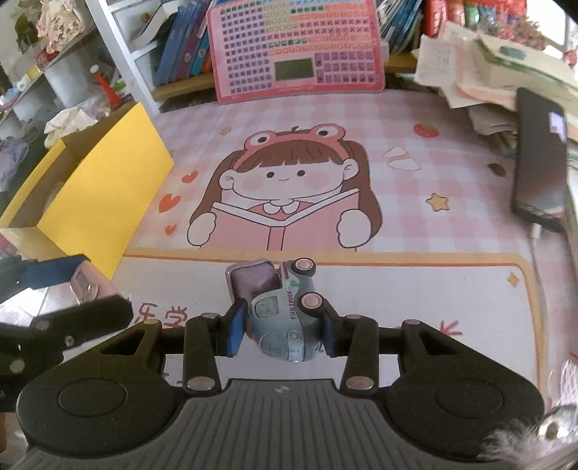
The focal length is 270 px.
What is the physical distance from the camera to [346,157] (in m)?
0.308

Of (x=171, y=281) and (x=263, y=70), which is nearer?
(x=171, y=281)

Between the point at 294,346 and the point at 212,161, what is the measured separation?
0.309m

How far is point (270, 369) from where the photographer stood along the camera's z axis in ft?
0.621

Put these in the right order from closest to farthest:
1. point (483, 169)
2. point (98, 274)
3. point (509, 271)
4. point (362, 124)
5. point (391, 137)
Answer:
point (98, 274)
point (509, 271)
point (483, 169)
point (391, 137)
point (362, 124)

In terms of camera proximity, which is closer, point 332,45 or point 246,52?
point 332,45

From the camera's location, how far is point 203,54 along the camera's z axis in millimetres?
487

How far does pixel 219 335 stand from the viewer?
0.096m

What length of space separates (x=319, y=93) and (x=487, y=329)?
0.433 metres

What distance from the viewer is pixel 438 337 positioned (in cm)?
7.5

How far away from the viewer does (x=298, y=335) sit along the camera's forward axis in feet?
0.386

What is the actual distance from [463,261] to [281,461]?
23.3 centimetres

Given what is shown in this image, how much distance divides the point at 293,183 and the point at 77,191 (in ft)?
0.793

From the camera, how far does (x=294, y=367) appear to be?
187mm

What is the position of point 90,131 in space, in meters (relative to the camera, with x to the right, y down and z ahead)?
(-0.310, -0.180, 0.334)

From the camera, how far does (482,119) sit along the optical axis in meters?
0.247

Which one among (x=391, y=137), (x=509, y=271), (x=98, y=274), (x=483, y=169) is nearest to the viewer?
(x=98, y=274)

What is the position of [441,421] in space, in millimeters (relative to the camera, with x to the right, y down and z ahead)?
(33, 37, 38)

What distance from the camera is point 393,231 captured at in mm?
235

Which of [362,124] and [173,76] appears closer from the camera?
[362,124]

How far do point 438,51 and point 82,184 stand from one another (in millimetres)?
529

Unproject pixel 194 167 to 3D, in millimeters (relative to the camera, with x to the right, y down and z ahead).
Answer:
(-123, -106, 365)

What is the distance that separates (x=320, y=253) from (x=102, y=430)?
0.219 meters
